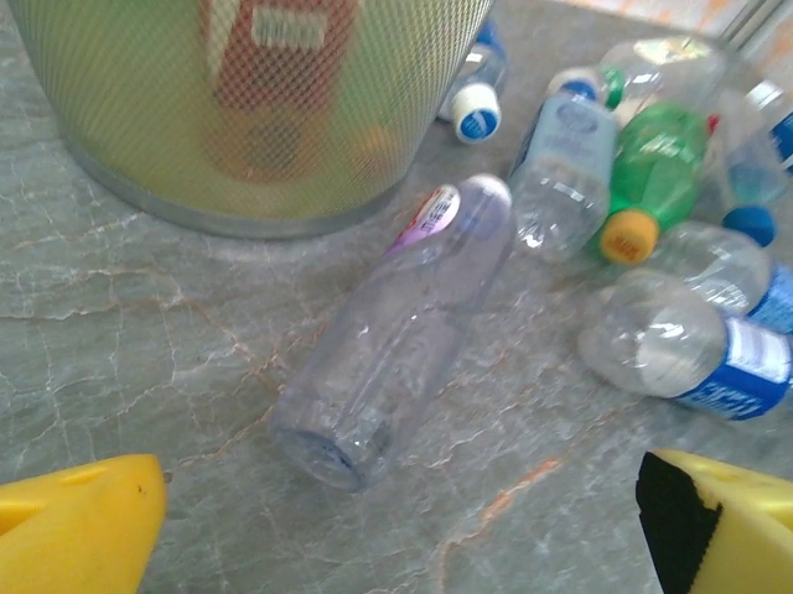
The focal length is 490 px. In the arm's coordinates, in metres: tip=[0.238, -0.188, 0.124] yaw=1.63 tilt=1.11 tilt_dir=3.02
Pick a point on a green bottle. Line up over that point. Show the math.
Green bottle: pixel (662, 145)
Spot straight below the gripper: (300, 559)
Offset right in the picture ~ 0.201 m
Offset up in the picture ~ 0.243 m
Picture right, in the arm's axes = (cos(yaw), sin(yaw)) = (cos(1.63), sin(1.63)) = (-0.059, 0.998)
Picture up, in the arm's axes = (-sin(yaw), cos(yaw)) = (-0.998, -0.059)
Move = offset right * picture right + offset up * picture up = 0.201 * (-0.059, 0.998) + 0.243 * (-0.998, -0.059) = (-0.254, 0.186) m
New position = tip + move = (0.238, -0.188) + (-0.254, 0.186) = (-0.016, -0.002) m
Distance to move = sqrt((-0.254)**2 + 0.186**2) = 0.315 m
Already lined up (within 0.02 m)? 0.315 >= 0.02, so no
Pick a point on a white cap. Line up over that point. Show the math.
White cap: pixel (475, 104)
Spot straight below the gripper: (300, 559)
Offset right in the picture ~ 0.075 m
Offset up in the picture ~ 0.256 m
Picture right, in the arm's axes = (cos(yaw), sin(yaw)) = (cos(1.63), sin(1.63)) = (-0.059, 0.998)
Picture up, in the arm's axes = (-sin(yaw), cos(yaw)) = (-0.998, -0.059)
Move = offset right * picture right + offset up * picture up = 0.075 * (-0.059, 0.998) + 0.256 * (-0.998, -0.059) = (-0.260, 0.060) m
New position = tip + move = (0.238, -0.188) + (-0.260, 0.060) = (-0.022, -0.128) m
Distance to move = sqrt((-0.260)**2 + 0.060**2) = 0.267 m
Already lined up (within 0.02 m)? 0.267 >= 0.02, so no
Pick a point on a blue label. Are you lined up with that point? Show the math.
Blue label: pixel (750, 383)
Spot straight below the gripper: (300, 559)
Offset right in the picture ~ 0.200 m
Offset up in the picture ~ 0.077 m
Picture right, in the arm's axes = (cos(yaw), sin(yaw)) = (cos(1.63), sin(1.63)) = (-0.059, 0.998)
Picture up, in the arm's axes = (-sin(yaw), cos(yaw)) = (-0.998, -0.059)
Move = offset right * picture right + offset up * picture up = 0.200 * (-0.059, 0.998) + 0.077 * (-0.998, -0.059) = (-0.089, 0.195) m
New position = tip + move = (0.238, -0.188) + (-0.089, 0.195) = (0.149, 0.007) m
Distance to move = sqrt((-0.089)**2 + 0.195**2) = 0.214 m
Lined up (within 0.02 m)? 0.214 >= 0.02, so no
